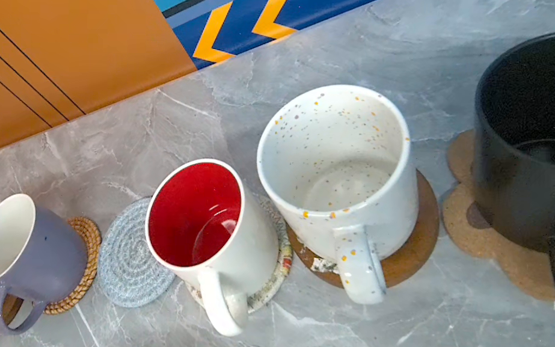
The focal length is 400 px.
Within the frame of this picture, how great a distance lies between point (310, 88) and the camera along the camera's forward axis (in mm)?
437

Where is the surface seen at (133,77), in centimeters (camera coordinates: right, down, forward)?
(-20.4, -12.7, 53.9)

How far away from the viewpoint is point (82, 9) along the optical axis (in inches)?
17.47

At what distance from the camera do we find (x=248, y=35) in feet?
1.67

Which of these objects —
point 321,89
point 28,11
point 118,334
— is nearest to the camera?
point 321,89

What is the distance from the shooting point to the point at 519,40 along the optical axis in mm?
390

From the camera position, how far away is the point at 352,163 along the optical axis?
349 mm

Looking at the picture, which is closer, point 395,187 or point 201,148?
point 395,187

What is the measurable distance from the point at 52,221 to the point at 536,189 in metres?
0.37

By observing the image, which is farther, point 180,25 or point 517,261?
point 180,25

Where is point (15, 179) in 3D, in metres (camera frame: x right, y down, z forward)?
(-0.392, 0.010, 0.535)

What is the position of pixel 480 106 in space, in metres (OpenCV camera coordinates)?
(0.103, -0.035, 0.253)

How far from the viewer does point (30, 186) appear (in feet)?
1.69

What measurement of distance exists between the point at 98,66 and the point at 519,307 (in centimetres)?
49.3

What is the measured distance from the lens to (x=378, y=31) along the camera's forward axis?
444 millimetres

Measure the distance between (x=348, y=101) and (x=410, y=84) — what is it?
5.21 inches

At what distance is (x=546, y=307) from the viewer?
29.6 centimetres

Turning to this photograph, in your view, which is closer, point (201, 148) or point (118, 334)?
point (118, 334)

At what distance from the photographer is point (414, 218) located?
29.9cm

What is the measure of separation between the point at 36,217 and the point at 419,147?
0.34 m

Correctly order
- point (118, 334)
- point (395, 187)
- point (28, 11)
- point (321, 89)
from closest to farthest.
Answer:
point (395, 187) → point (321, 89) → point (118, 334) → point (28, 11)

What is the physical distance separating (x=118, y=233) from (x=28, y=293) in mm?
104

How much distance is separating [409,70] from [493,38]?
0.07 m
